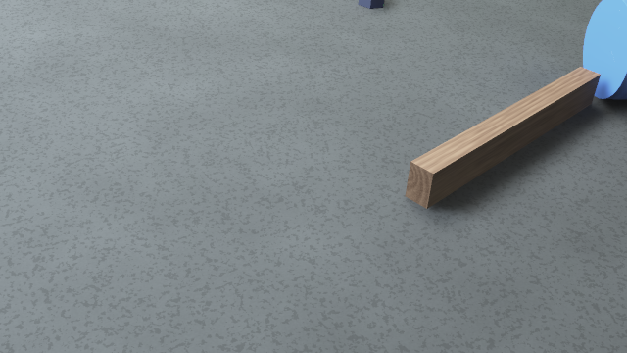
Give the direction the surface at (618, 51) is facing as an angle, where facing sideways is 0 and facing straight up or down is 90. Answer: 0 deg
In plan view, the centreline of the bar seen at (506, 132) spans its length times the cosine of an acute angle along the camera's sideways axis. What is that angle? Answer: 45 deg
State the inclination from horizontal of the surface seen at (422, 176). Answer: 90 deg
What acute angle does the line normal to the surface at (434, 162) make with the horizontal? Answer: 90 deg
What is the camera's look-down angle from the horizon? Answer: 34 deg
